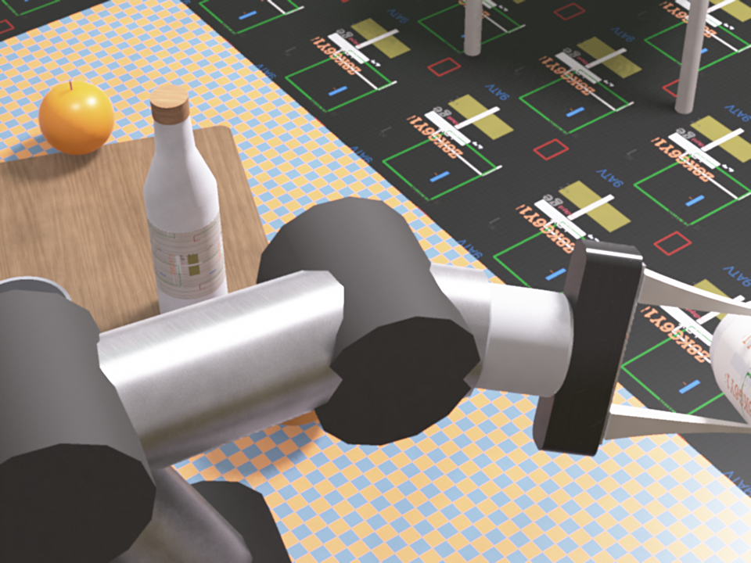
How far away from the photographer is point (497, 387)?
3.354ft

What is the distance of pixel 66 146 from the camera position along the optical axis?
5.087 ft

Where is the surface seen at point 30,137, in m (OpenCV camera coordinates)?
(-0.341, -0.143, 1.605)

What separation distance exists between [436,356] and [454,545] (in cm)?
29.8

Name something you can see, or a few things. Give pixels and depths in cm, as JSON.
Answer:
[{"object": "bottle", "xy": [181, 209], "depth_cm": 130.7}]

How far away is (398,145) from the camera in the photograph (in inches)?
102.62

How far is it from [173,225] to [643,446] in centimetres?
41.9

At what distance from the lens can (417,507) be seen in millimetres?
1259

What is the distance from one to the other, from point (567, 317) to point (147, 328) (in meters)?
0.27

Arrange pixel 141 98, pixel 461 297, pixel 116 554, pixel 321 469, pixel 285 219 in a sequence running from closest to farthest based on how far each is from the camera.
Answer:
pixel 116 554
pixel 461 297
pixel 321 469
pixel 285 219
pixel 141 98

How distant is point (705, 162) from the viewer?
2.57 metres

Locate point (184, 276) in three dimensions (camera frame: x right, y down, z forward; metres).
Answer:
(-0.160, -0.004, 1.356)

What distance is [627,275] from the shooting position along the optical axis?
3.325ft

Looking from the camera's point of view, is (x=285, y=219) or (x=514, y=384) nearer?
(x=514, y=384)

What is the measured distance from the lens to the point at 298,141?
1594 mm

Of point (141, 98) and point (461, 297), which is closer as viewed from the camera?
point (461, 297)

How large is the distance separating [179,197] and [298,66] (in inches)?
58.93

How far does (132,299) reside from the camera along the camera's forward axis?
1.43 meters
